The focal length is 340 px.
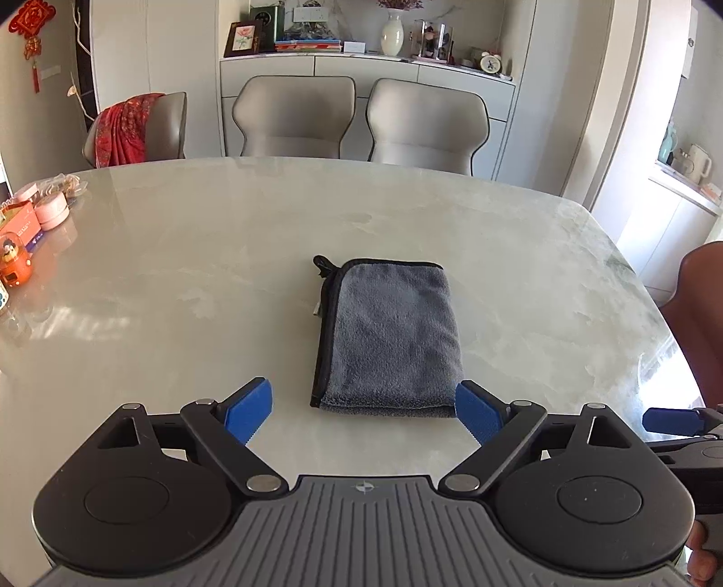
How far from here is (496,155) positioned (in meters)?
1.326

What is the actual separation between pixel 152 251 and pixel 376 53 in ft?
4.387

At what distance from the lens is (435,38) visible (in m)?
1.140

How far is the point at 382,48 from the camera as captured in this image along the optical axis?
3.833 ft

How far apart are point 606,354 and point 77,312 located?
0.712 m

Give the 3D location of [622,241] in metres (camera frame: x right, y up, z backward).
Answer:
(1.381, 0.343, -1.377)

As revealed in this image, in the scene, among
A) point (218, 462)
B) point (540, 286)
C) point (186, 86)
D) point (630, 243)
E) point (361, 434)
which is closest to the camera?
point (218, 462)

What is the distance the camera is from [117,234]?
46.1 cm

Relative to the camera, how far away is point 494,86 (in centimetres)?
110.4

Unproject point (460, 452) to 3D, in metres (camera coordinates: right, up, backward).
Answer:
(0.087, -0.129, -0.270)

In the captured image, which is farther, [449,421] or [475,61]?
[475,61]

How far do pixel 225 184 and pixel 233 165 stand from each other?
94 millimetres

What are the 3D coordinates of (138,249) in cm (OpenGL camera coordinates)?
(-34.5, 8.8, -43.6)

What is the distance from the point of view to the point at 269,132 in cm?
110.3

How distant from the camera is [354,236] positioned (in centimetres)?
48.5

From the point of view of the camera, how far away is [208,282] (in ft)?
1.296

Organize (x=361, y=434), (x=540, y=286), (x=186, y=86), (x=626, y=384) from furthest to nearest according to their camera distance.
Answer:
1. (x=186, y=86)
2. (x=540, y=286)
3. (x=626, y=384)
4. (x=361, y=434)

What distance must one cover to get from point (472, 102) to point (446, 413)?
3.886 ft

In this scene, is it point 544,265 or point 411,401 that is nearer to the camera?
point 411,401

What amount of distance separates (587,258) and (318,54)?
1219 mm

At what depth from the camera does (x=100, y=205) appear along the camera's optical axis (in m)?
0.534

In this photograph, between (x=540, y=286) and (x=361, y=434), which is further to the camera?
(x=540, y=286)

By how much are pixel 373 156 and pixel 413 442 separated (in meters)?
1.121
